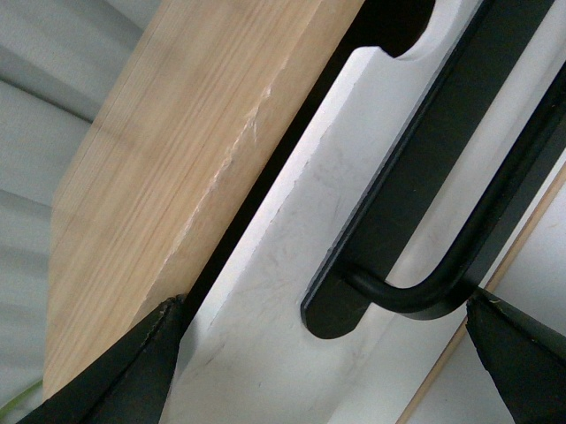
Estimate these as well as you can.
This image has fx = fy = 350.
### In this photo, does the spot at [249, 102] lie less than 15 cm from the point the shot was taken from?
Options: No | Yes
Yes

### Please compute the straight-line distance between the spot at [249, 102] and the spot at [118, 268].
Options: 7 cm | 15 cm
7 cm

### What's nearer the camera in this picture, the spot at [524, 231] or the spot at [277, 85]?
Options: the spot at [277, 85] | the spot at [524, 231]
the spot at [277, 85]

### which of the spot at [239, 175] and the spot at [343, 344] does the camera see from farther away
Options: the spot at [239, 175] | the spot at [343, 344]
the spot at [343, 344]

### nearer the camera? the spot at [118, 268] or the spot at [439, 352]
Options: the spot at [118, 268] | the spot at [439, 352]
the spot at [118, 268]

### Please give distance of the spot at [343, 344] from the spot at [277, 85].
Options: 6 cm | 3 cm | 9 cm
9 cm

